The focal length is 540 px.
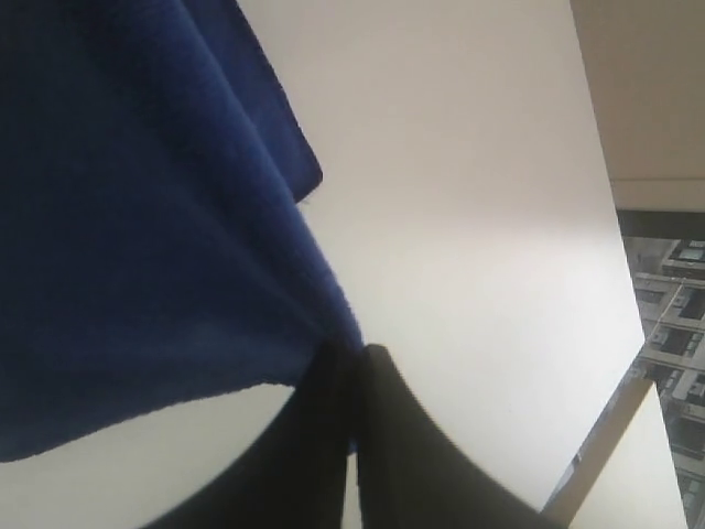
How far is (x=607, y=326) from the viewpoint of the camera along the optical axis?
1.746 ft

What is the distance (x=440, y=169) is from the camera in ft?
1.20

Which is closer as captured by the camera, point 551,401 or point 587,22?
point 551,401

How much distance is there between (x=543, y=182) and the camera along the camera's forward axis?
1.465 feet

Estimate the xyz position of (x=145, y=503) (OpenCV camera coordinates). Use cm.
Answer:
(-9.3, 11.9, 24.9)

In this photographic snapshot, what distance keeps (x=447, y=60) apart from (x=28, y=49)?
0.26 meters

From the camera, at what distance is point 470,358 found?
1.304 ft

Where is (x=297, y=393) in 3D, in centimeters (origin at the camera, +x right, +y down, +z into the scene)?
(-0.9, 2.6, 9.2)

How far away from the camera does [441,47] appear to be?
35.9cm

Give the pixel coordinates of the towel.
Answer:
(132, 220)

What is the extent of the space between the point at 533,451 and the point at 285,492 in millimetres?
448

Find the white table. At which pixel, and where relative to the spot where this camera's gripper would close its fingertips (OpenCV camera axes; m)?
(463, 198), offset (0.079, -0.062, 0.262)

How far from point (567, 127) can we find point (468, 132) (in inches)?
5.26

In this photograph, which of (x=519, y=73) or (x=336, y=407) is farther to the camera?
(x=519, y=73)

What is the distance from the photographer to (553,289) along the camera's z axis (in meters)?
0.47

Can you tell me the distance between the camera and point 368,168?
12.77 inches

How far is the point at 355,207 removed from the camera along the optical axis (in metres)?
0.32

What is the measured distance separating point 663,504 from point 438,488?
776 mm

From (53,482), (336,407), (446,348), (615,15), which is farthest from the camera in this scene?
(615,15)
